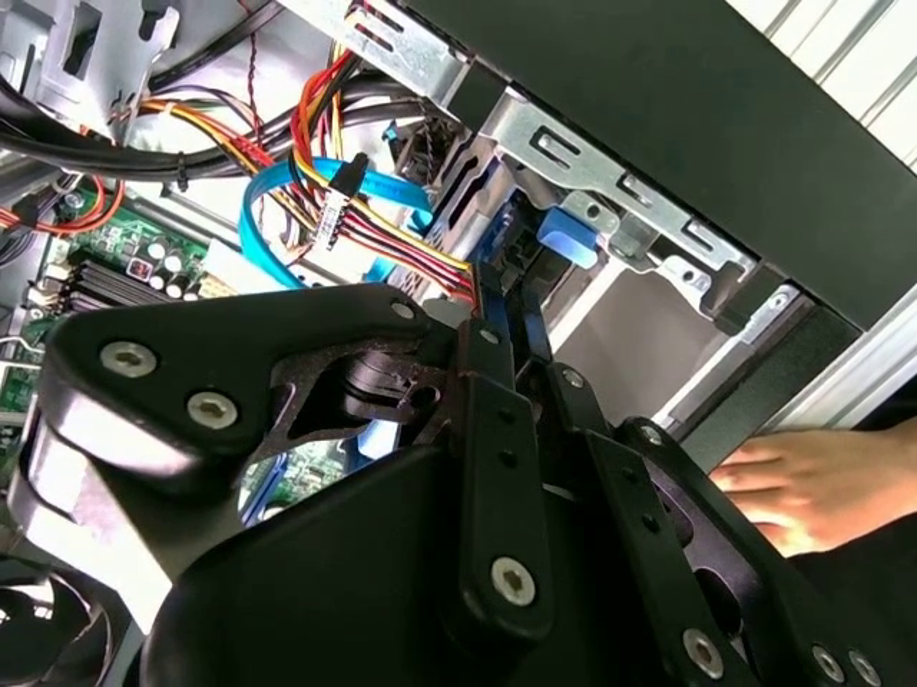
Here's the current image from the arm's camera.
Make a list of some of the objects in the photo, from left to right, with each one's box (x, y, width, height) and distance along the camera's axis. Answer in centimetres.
green motherboard: [0, 209, 344, 296], 38.3 cm
black cable bundle: [0, 3, 424, 180], 18.4 cm
multicolored power cable: [0, 177, 125, 58], 26.8 cm
black cable bundle: [149, 1, 135, 93], 26.5 cm

